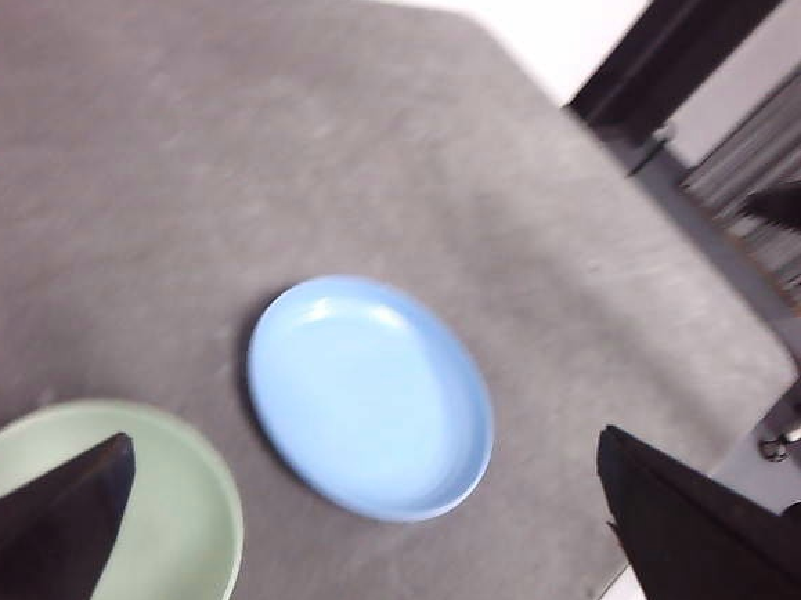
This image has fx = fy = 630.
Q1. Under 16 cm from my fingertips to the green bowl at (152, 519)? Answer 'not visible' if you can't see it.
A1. No

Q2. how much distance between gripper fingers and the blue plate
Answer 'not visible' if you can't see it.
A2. Approximately 36.6 cm

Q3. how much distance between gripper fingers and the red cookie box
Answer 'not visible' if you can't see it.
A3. not visible

